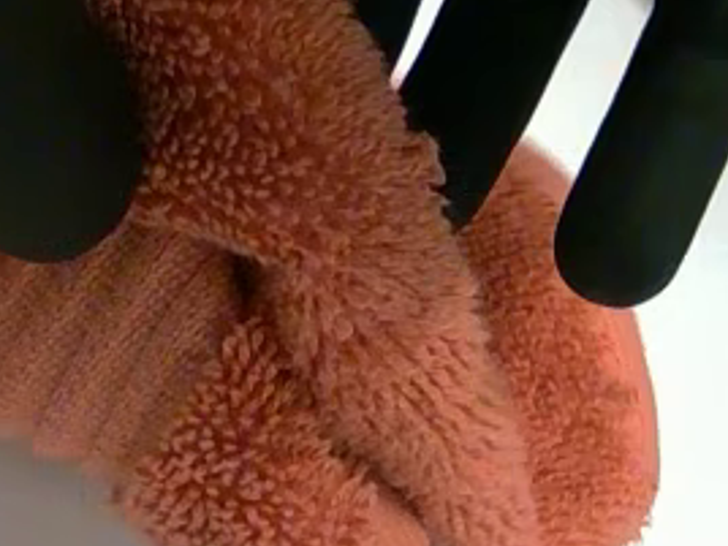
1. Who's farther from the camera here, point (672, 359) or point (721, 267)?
point (721, 267)
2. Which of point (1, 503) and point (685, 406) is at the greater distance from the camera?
point (685, 406)
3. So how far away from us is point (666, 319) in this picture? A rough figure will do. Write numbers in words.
thirty-six centimetres
